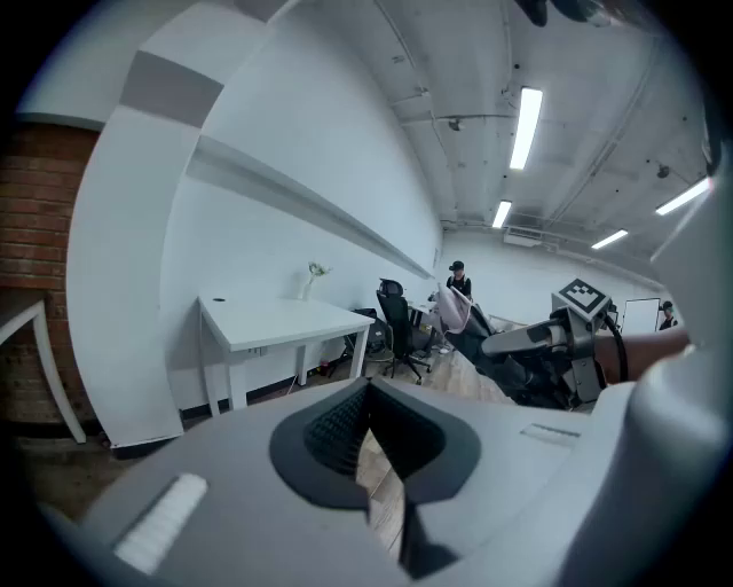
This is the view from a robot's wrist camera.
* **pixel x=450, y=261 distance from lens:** 4.84 meters
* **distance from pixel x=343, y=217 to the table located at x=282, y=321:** 1.08 meters
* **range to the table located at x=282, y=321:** 0.66 meters
